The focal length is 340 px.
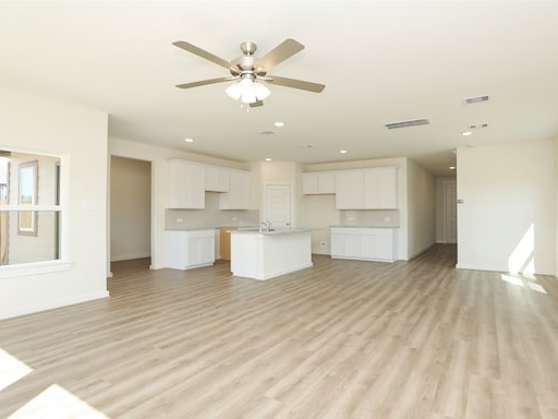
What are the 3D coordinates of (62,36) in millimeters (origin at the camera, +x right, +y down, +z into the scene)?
(-1740, -1396, 2849)

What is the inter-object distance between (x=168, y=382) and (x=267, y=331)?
47.8 inches

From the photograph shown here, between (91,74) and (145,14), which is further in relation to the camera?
(91,74)

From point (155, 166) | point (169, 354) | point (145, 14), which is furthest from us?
point (155, 166)

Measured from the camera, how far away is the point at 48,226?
4555 mm

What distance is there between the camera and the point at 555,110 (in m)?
4.38

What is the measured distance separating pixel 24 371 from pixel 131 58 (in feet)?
8.93

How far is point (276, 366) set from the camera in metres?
2.68

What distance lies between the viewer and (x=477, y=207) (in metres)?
6.72

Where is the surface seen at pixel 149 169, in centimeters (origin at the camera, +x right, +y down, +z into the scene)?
(-351, -109, 950)

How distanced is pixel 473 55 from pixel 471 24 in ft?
1.83

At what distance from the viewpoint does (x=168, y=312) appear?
164 inches

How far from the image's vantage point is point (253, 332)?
3448mm

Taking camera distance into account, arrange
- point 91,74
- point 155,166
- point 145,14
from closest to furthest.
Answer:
point 145,14
point 91,74
point 155,166

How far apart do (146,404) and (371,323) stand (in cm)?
234

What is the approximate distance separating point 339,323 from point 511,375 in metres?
1.65

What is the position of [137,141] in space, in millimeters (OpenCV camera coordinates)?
(-2792, -1356, 6920)

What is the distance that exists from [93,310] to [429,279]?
5221 millimetres

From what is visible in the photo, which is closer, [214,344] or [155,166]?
[214,344]

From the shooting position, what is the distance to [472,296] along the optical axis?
469 cm

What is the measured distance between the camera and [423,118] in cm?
489

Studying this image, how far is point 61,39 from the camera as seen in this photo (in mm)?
2905

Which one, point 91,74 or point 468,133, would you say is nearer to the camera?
point 91,74
